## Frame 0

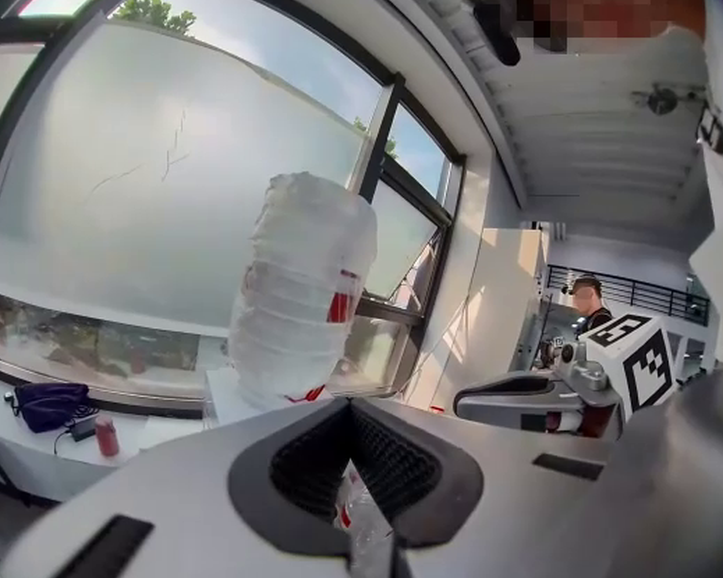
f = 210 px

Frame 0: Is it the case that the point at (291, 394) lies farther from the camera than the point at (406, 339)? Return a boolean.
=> false
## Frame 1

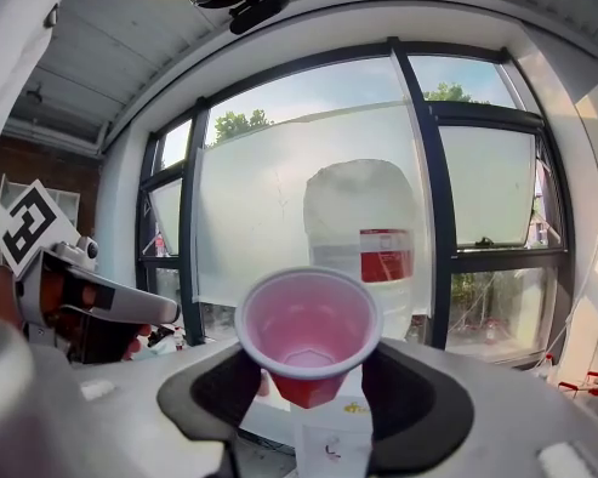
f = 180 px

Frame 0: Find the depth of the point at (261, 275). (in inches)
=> 13.5
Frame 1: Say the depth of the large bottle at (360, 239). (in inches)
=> 12.7
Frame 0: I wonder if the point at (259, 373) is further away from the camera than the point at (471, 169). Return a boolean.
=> false
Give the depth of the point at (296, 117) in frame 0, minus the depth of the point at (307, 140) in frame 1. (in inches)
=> -10.2
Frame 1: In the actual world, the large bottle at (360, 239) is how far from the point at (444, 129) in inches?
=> 41.2
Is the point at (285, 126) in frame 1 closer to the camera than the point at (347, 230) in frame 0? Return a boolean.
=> false
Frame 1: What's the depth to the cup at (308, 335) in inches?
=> 4.1
